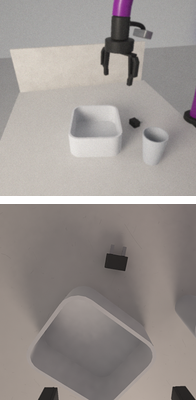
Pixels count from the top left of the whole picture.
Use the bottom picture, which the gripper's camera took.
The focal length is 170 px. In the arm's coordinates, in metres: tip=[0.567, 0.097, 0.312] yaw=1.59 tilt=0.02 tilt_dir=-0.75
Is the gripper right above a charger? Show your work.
Charger: at (116, 260)
Spot straight below the gripper: (108, 308)
Offset right in the picture ≈ 0.014 m
Offset up in the picture ≈ 0.098 m
Picture right, in the arm's axes = (cos(yaw), sin(yaw)) = (cos(1.59), sin(1.59)) = (-0.019, 1.000)
Picture up, in the arm's axes = (-sin(yaw), cos(yaw)) = (-1.000, -0.019)
Move = offset right · picture right + offset up · picture up = 0.014 · (-0.019, 1.000) + 0.098 · (-1.000, -0.019) = (-0.098, 0.012) m
Goal = tip + move = (0.567, 0.097) + (-0.098, 0.012) = (0.469, 0.109) m
Length of the move = √((-0.098)² + 0.012²) = 0.099 m
Lined up (within 0.02 m)? 0.099 ≥ 0.02, so no
